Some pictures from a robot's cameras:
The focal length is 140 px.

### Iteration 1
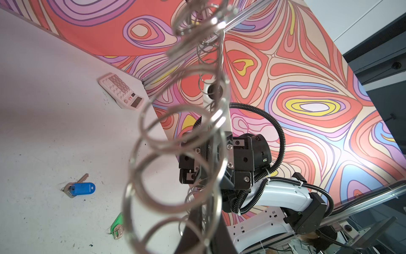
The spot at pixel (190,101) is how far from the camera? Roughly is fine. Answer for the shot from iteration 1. 814 millimeters

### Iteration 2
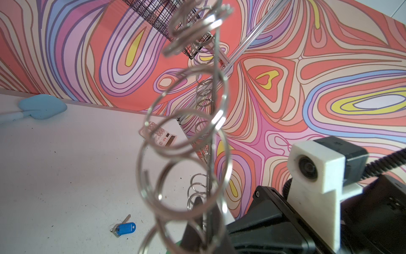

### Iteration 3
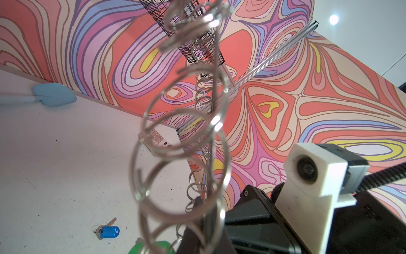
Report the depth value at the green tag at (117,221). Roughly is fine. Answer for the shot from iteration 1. 320 millimeters
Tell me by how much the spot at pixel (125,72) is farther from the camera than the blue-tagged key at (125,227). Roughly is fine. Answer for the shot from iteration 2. 191 millimeters

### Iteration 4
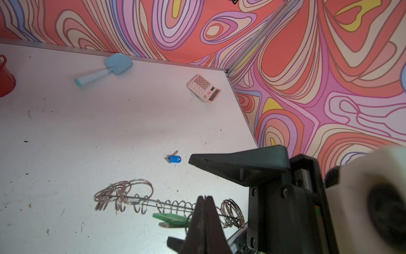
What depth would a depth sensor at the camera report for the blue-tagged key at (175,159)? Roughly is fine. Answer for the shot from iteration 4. 496 millimeters
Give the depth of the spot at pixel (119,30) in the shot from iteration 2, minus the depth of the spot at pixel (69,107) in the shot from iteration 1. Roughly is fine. 101 millimeters
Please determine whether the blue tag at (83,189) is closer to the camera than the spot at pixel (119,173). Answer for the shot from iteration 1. yes
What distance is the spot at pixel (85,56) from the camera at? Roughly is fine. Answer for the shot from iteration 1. 478 millimeters
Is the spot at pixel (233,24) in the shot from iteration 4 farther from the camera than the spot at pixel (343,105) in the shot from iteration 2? yes
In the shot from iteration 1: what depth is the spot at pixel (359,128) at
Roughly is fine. 654 millimeters
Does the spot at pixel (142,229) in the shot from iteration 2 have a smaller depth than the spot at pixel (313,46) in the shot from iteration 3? yes
